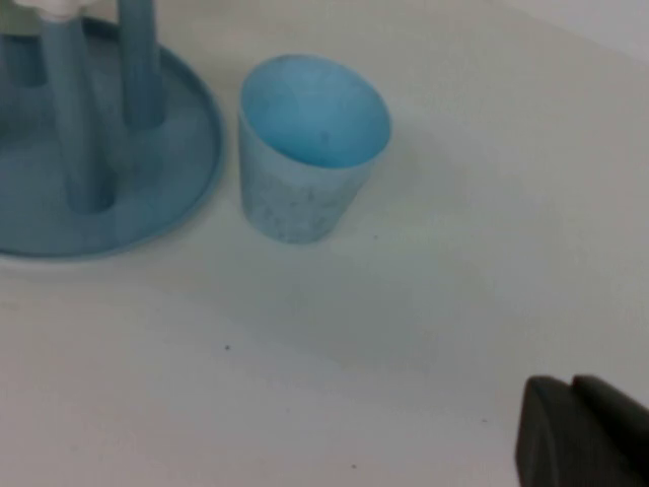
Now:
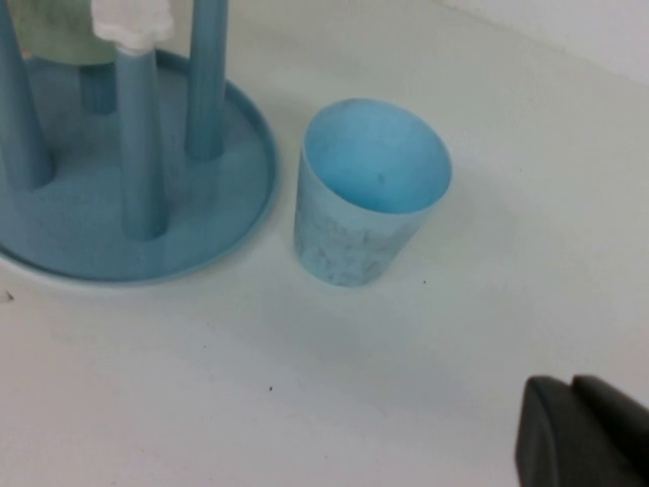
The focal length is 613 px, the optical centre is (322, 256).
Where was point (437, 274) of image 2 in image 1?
[386, 225]
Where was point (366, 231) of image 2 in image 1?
[310, 187]
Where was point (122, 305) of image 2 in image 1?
[73, 279]
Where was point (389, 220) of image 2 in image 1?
[331, 174]
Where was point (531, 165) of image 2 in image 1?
[472, 114]
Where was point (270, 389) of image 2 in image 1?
[229, 348]
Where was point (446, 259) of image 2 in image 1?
[394, 210]
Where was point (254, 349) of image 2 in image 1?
[210, 311]
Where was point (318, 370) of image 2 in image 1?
[276, 327]
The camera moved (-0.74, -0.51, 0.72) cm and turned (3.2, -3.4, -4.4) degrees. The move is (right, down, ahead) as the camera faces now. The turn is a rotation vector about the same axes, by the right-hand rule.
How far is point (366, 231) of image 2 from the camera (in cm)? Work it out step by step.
In image 1: (310, 187)
Lens distortion: small
With the camera's turn undone = (310, 187) rotated by (-3.2, 3.4, 4.4) degrees = (350, 222)
Shift in x = 350 − 366 = -16 px
Pixels from centre = 350 − 322 = 28 px
Depth = (focal length × move right − pixels from centre × move ahead) ÷ shift = (613 × (-0.74) − 28 × 0.72) ÷ (-16) = (-453.62 − 20.16) ÷ (-16) = -473.78 ÷ (-16) = 29.6 cm
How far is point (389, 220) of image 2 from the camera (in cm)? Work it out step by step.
In image 1: (331, 174)
Lens distortion: small
With the camera's turn undone = (331, 174) rotated by (-3.2, 3.4, 4.4) degrees = (372, 211)
Shift in x = 372 − 389 = -17 px
Pixels from centre = 372 − 322 = 50 px
Depth = (focal length × move right − pixels from centre × move ahead) ÷ shift = (613 × (-0.74) − 50 × 0.72) ÷ (-17) = (-453.62 − 36) ÷ (-17) = -489.62 ÷ (-17) = 28.8 cm
